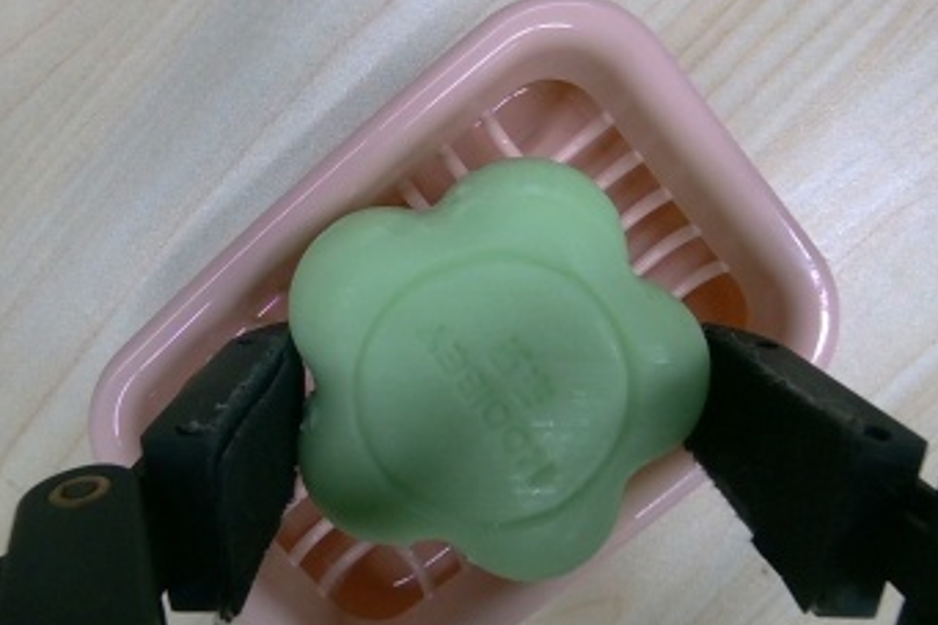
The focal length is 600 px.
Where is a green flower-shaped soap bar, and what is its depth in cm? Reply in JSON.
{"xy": [507, 362], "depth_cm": 7.4}
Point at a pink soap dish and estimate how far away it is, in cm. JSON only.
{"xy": [730, 257], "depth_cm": 10.9}
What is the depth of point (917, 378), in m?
0.136
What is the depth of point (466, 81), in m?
0.099
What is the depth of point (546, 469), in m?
0.075
